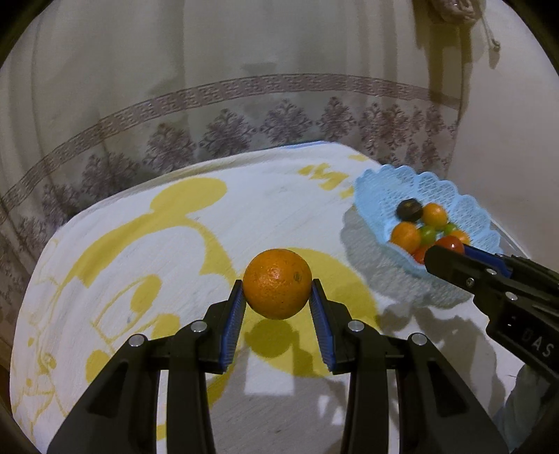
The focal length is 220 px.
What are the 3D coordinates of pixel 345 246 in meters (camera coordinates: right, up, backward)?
(0.084, -0.019, -0.254)

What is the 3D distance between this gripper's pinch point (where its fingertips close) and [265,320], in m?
0.084

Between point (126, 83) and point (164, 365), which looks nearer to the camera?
point (164, 365)

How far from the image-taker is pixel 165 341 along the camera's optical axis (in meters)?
0.072

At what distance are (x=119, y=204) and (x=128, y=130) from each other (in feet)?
0.566

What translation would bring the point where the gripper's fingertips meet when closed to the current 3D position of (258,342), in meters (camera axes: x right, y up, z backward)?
(-0.017, -0.068, -0.049)

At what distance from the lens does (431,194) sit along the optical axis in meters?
0.277

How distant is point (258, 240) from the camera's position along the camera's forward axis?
0.275m

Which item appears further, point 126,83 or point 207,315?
point 126,83

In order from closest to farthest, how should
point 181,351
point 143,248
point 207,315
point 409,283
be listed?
point 181,351 → point 207,315 → point 409,283 → point 143,248

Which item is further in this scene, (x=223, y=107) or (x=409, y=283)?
(x=223, y=107)

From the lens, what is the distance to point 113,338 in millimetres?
168

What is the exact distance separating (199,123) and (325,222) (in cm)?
37.9

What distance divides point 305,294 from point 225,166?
0.389 m

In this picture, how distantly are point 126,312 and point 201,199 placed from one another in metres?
0.223

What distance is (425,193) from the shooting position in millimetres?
282

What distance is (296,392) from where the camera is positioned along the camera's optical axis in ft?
0.464

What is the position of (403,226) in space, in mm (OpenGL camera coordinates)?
(144, 5, -214)

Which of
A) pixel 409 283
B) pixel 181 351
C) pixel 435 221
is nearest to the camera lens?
pixel 181 351

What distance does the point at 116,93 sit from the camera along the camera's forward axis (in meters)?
0.294

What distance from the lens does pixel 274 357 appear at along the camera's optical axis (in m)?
0.167

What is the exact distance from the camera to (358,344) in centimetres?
6.9

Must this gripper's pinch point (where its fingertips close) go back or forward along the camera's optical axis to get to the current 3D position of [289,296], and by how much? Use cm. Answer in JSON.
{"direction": "back", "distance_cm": 2.9}

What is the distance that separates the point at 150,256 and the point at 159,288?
6.0 cm

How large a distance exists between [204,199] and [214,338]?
1.020 ft

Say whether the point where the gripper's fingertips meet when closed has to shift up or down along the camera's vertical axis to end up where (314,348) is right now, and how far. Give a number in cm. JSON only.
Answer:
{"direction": "down", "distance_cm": 7.1}

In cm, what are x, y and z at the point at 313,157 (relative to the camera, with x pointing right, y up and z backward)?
(7.5, 14.8, -41.5)
